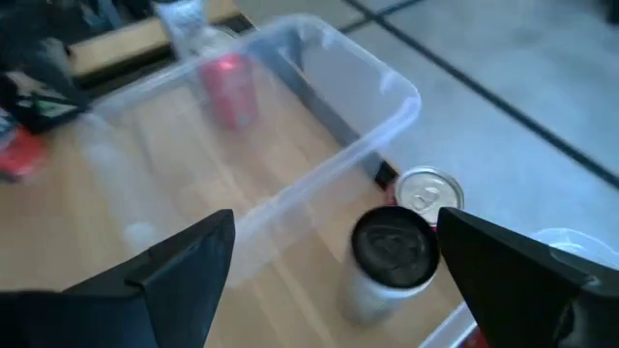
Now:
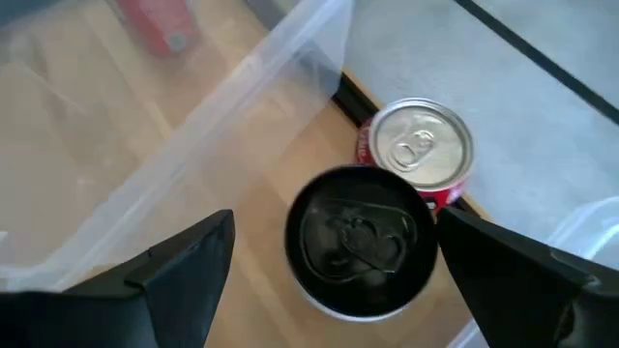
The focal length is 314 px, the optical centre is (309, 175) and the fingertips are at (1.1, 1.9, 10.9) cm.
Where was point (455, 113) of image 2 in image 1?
[452, 177]
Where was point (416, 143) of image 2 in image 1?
[426, 195]
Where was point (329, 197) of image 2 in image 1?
[373, 226]
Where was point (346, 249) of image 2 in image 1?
[383, 255]
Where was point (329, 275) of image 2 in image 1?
[372, 269]
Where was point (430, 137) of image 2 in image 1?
[436, 192]
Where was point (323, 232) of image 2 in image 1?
[369, 246]
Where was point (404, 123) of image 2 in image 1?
[418, 182]
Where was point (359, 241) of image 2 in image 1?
[390, 251]
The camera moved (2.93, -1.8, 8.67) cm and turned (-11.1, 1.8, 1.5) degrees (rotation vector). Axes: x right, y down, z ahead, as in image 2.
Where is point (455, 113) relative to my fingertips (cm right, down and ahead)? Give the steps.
Same point in image 1: (452, 177)
Lens distortion: small
With the camera's turn undone = (452, 177) rotated by (11.1, -1.8, -1.5) degrees = (442, 112)
Disparity in x = 442 − 455 = -13 px
Pixels from centre = 442 − 309 = 133 px
Depth = (focal length × move right − pixels from centre × move ahead) / disparity = (314 × 2.93 − 133 × 8.67) / (-13) = (920.02 − 1153.11) / (-13) = -233.09 / (-13) = 17.9 cm
Right of the camera = (x − centre x) × depth / focal length = (455 − 309) × 17.9 / 314 = 8.3 cm
Down from the camera = (y − centre y) × depth / focal length = (113 − 175) × 17.9 / 314 = -3.5 cm
Offset = (right, down, depth) − fingertips = (8.3, -3.5, 17.9) − (1.1, 1.9, 10.9) = (7.2, -5.4, 7.0) cm
Between the fingers? no
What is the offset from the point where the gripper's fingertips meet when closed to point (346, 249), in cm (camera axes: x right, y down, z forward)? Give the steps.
Same point in image 1: (383, 255)
Lens distortion: small
With the camera's turn undone = (383, 255) rotated by (11.1, -1.8, -1.5) degrees = (372, 190)
Disparity in y = 190 − 249 = -59 px
Pixels from centre = 190 − 175 = 15 px
Depth = (focal length × move down − pixels from centre × move ahead) / disparity = (314 × (-1.8) − 15 × 8.67) / (-59) = (-565.2 − 130.05) / (-59) = -695.25 / (-59) = 11.8 cm
Right of the camera = (x − centre x) × depth / focal length = (346 − 309) × 11.8 / 314 = 1.4 cm
Down from the camera = (y − centre y) × depth / focal length = (249 − 175) × 11.8 / 314 = 2.8 cm
Offset = (right, down, depth) − fingertips = (1.4, 2.8, 11.8) − (1.1, 1.9, 10.9) = (0.3, 0.9, 0.9) cm
Between the fingers? maybe
